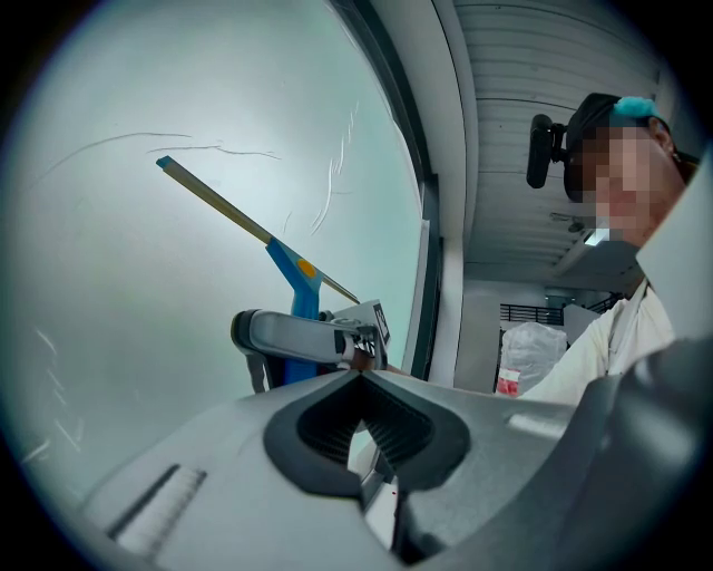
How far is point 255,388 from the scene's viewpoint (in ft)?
0.380

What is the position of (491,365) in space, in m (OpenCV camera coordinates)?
(1.304, 0.785, 1.294)

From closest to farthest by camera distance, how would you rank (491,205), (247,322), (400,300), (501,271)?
(247,322), (400,300), (491,205), (501,271)

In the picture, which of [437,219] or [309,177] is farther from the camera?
[437,219]

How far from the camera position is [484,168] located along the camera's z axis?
3.925 ft

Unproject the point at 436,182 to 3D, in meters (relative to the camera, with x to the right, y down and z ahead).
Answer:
(0.656, -0.875, 1.217)

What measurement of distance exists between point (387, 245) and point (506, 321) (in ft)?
26.446

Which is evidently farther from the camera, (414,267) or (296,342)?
(414,267)

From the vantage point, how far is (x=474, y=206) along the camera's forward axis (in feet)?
4.910

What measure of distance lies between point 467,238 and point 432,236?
136.2cm

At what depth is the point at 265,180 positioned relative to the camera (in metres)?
0.161

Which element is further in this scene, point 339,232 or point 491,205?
point 491,205

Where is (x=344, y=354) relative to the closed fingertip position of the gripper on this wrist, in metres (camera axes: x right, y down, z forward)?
(-0.021, 0.011, 0.040)

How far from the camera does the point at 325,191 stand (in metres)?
0.253

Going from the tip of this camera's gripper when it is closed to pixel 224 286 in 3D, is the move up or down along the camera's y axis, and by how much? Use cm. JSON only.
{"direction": "up", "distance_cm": 5.3}

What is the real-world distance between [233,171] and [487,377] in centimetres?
206.2

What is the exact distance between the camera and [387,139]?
480 mm

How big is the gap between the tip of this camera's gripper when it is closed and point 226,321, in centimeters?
14.4

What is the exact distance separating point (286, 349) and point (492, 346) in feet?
6.371

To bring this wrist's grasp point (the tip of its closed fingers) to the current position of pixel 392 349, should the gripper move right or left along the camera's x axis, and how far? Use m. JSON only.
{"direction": "right", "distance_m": 0.133}

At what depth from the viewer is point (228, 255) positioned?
13.9 cm

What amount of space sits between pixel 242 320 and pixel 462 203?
1.926m

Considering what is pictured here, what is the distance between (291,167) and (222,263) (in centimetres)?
15.3

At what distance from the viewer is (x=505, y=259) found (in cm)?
232.4

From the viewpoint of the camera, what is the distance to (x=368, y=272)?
0.410 metres

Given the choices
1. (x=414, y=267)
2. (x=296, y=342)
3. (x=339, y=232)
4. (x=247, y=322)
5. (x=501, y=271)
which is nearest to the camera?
(x=247, y=322)

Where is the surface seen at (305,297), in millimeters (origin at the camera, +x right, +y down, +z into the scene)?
(-54, 12, 166)
